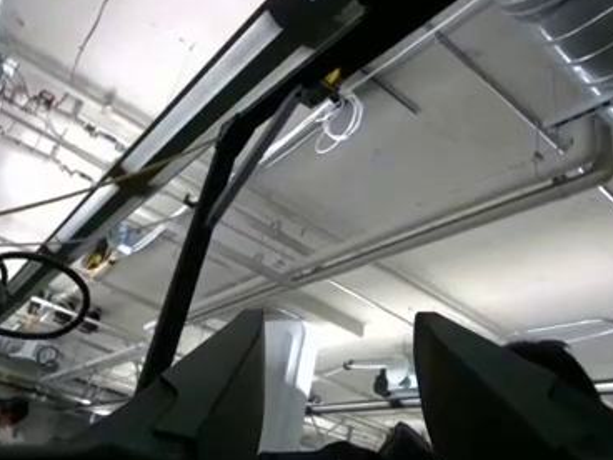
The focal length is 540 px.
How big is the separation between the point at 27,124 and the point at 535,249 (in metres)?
3.036

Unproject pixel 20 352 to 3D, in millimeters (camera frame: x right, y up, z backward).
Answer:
(-2779, -1190, -5124)

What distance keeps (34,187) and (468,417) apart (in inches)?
154.57

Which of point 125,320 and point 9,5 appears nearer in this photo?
point 9,5

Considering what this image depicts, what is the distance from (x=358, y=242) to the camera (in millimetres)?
3485

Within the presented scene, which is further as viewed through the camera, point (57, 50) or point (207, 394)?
point (57, 50)

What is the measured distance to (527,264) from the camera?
339.1 centimetres

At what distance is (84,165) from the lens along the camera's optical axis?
3.272 meters

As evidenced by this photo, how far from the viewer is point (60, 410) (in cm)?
510.7

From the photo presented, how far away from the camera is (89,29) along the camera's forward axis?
2.474 m

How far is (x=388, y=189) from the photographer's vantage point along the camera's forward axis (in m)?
3.154

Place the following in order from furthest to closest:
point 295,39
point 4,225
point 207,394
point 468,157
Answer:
point 4,225 > point 468,157 > point 295,39 > point 207,394

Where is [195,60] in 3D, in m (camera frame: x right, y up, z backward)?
(-0.515, 0.782, -2.497)

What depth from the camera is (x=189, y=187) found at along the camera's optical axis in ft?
11.061

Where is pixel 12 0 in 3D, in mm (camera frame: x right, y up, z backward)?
(-1352, 1052, -2443)

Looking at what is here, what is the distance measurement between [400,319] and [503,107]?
2214 millimetres

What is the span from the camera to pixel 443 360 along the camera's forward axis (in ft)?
0.292

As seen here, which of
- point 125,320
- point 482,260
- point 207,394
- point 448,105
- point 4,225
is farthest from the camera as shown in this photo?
point 125,320

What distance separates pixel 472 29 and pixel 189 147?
1.265 meters

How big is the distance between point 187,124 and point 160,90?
958mm

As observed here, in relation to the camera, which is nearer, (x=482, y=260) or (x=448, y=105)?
(x=448, y=105)

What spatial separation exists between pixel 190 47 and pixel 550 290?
270.3 centimetres

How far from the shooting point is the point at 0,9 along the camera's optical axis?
2315mm
